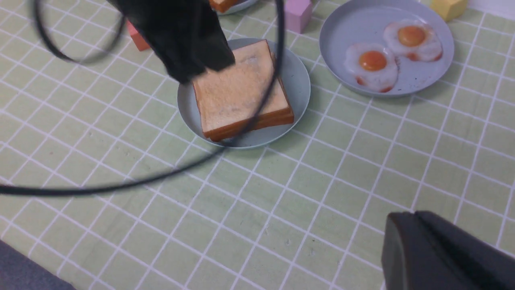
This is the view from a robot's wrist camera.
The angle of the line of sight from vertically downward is 29 deg.
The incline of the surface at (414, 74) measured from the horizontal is 0 deg.
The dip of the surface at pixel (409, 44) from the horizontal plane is 6 deg.
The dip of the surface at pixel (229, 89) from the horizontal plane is 3 deg.
